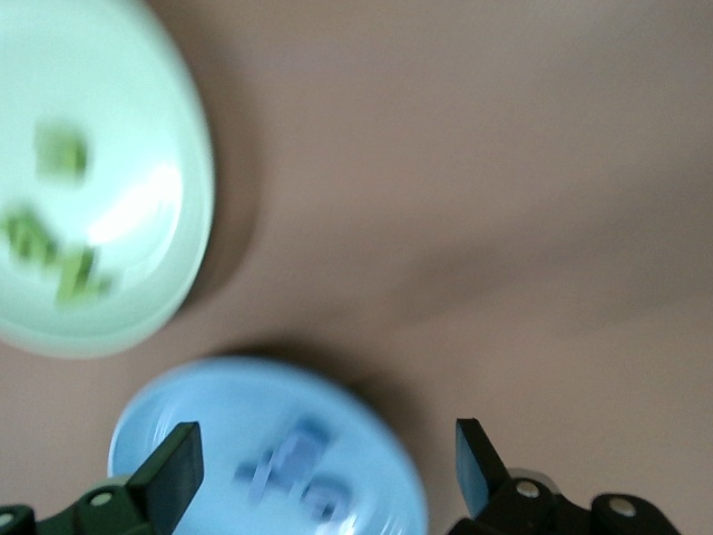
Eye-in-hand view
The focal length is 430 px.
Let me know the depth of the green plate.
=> 241 millimeters
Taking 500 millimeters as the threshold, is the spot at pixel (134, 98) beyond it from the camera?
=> no
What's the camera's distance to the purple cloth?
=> I can't spot any purple cloth.
